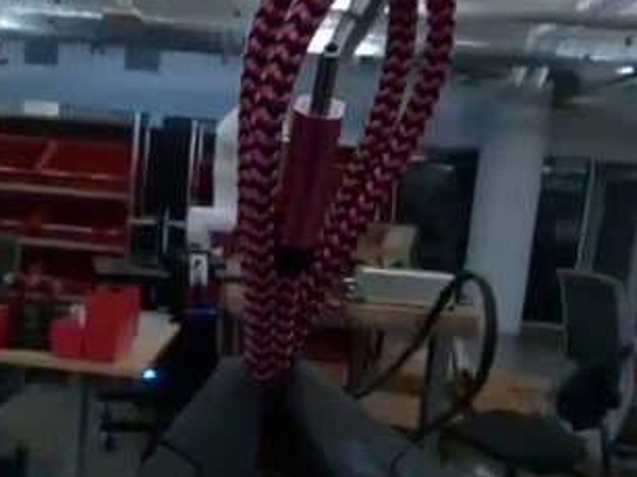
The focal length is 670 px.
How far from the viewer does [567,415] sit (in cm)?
235.5

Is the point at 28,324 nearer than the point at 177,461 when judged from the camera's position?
No

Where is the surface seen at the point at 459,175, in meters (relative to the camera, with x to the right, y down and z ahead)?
(1.050, -0.475, 5.418)

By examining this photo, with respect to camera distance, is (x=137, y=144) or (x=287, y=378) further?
(x=137, y=144)

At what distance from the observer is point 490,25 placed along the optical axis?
5.025 m

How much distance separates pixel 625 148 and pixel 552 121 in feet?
1.954

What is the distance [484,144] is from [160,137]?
8.228 ft

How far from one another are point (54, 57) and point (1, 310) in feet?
11.291

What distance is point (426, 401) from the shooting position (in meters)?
2.116

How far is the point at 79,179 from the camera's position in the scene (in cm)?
419.5

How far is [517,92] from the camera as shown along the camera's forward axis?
5538 mm

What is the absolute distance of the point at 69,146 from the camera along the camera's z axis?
4.391 metres

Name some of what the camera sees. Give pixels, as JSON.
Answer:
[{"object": "red cable", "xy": [343, 135]}]

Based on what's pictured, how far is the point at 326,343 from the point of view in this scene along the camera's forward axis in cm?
358.9

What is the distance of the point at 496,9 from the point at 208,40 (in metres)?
1.949

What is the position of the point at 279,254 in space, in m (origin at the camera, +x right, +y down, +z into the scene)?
(-0.006, 0.002, 0.100)

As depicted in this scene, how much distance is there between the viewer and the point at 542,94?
557.2 cm

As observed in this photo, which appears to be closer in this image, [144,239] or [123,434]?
[123,434]
